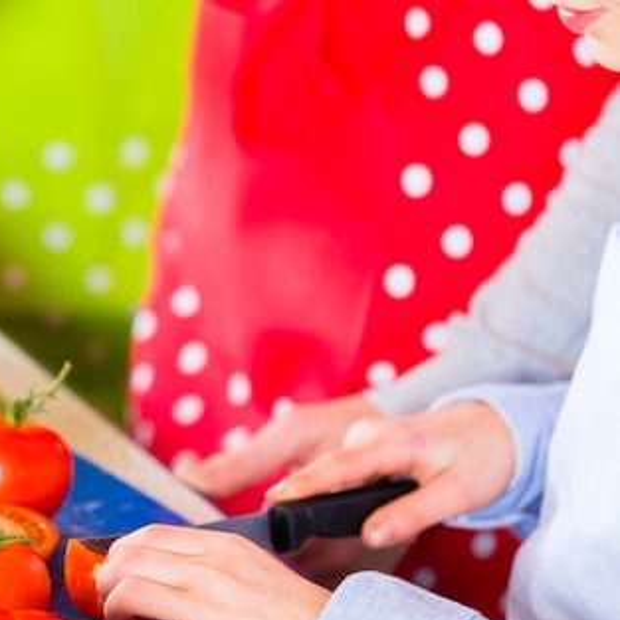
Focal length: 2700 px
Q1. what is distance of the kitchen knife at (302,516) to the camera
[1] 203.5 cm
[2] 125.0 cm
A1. 2

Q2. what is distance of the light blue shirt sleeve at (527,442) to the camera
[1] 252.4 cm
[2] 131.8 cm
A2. 2

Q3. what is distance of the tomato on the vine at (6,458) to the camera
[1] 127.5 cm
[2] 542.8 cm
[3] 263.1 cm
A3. 1

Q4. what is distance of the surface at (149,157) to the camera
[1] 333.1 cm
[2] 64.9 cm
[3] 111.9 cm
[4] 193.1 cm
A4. 4

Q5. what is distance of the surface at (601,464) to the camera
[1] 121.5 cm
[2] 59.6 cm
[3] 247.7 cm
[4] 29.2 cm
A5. 1

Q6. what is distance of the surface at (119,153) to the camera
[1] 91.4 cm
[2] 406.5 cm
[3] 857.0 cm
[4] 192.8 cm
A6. 4

